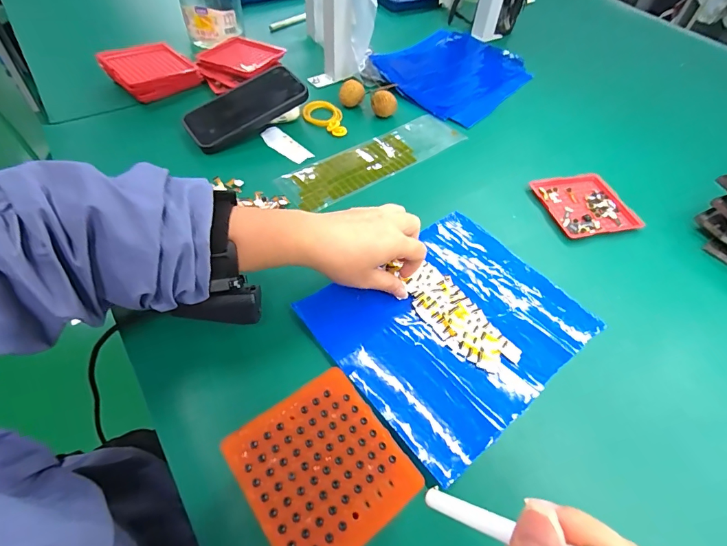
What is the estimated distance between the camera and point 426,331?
36.3 centimetres

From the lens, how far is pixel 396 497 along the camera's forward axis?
0.725 feet

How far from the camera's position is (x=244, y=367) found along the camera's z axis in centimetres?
32.9

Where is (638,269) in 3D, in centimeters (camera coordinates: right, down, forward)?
(28.8, -0.3, 41.5)

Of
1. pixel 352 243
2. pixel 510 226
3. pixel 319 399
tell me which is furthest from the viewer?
pixel 510 226

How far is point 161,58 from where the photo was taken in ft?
1.906

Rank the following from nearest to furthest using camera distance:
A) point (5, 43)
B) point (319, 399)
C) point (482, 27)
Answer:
1. point (319, 399)
2. point (482, 27)
3. point (5, 43)

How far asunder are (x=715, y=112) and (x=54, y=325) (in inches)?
42.68

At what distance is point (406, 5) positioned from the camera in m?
0.834

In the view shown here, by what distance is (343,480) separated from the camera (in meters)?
0.221

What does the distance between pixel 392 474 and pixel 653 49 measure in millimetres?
1030

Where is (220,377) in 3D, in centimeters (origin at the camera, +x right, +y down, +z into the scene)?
(-11.6, 8.5, 32.0)

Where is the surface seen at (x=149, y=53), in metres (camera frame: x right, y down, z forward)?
(-0.310, -0.317, 0.573)

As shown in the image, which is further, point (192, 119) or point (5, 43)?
point (5, 43)

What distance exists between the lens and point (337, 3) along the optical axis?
1.736ft

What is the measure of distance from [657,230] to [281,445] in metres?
0.476

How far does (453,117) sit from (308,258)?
0.407 metres

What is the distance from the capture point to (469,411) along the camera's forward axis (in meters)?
0.320

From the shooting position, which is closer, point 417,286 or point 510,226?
point 417,286

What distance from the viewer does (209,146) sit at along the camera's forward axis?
0.486 meters

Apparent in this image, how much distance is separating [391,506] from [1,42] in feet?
8.125

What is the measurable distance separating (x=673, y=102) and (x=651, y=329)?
69.3 centimetres

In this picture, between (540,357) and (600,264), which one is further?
(600,264)
